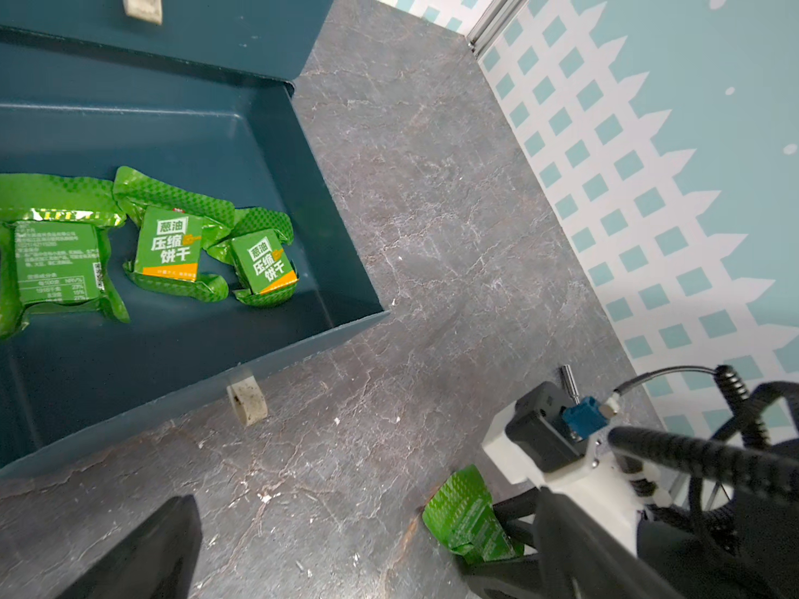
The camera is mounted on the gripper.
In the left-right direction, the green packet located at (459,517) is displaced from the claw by 3 inches right.
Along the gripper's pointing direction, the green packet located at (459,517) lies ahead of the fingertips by 4 inches.
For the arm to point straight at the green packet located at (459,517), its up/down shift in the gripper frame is 6 inches down.
